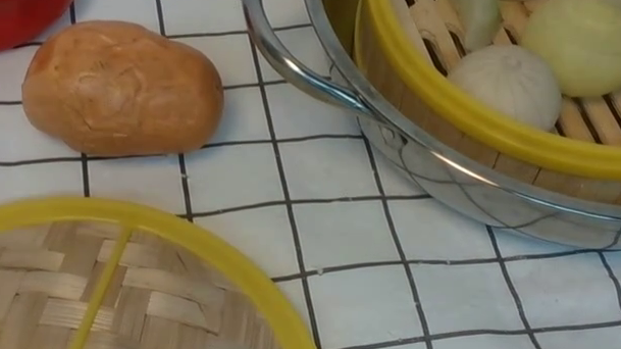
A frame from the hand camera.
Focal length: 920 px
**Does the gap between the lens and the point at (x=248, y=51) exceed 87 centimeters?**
nope

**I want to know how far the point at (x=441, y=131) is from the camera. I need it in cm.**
41.3

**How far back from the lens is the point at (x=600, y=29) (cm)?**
43.3

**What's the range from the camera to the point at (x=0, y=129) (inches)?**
17.4

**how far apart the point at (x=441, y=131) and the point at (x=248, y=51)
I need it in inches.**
5.0

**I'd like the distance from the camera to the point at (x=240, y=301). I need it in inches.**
15.0

